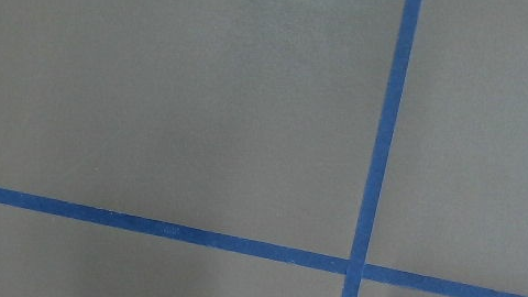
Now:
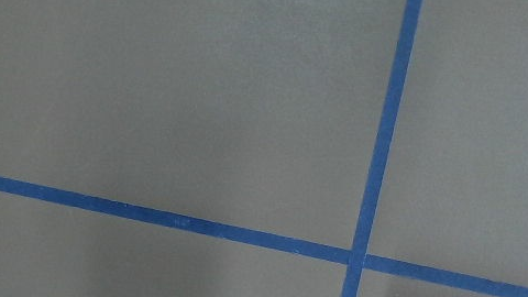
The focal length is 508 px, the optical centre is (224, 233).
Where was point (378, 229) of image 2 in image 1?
[378, 237]
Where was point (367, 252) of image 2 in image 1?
[367, 261]
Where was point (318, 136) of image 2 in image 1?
[314, 140]
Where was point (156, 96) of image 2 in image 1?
[144, 98]
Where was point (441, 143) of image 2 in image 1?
[443, 147]
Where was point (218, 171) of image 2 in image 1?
[209, 176]
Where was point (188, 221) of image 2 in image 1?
[178, 230]
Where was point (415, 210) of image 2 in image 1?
[415, 217]
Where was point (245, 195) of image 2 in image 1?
[238, 202]
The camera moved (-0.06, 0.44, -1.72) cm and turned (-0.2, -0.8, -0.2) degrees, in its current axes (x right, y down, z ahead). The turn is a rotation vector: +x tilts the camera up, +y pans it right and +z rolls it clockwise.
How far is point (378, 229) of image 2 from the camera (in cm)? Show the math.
In image 1: (378, 237)
Lens distortion: small
With the camera's turn undone = (378, 237) rotated by (0.2, 0.8, 0.2) degrees = (386, 236)
Parallax in x = 386 − 378 = 8 px, too small to triangulate
Depth by eye ≈ 34.0 cm
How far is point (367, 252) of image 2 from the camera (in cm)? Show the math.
In image 1: (367, 261)
Lens distortion: small
With the camera's turn undone = (367, 261) rotated by (0.2, 0.8, 0.2) degrees = (375, 260)
Parallax in x = 375 − 367 = 8 px, too small to triangulate
Depth by eye ≈ 34.1 cm
